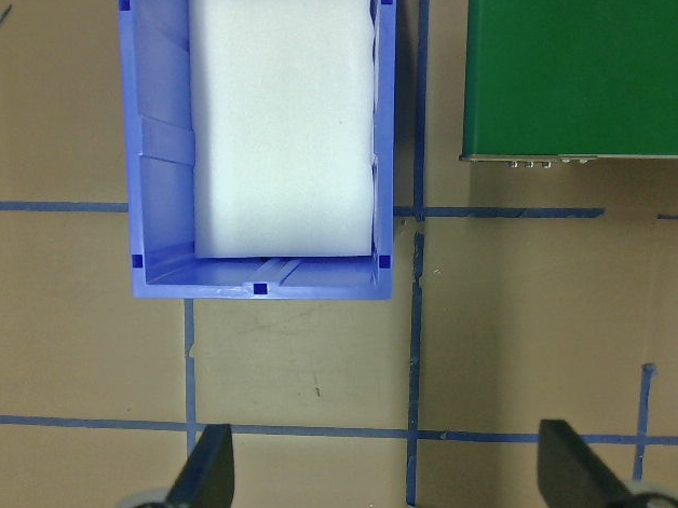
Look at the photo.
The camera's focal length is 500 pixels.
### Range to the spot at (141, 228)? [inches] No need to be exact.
15 inches

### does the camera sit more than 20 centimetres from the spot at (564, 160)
Yes

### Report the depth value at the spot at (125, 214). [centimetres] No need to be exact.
53 centimetres

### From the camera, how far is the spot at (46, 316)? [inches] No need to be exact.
22 inches

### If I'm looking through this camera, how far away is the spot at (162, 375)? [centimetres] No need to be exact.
55 centimetres

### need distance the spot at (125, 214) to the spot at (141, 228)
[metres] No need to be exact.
0.16 metres

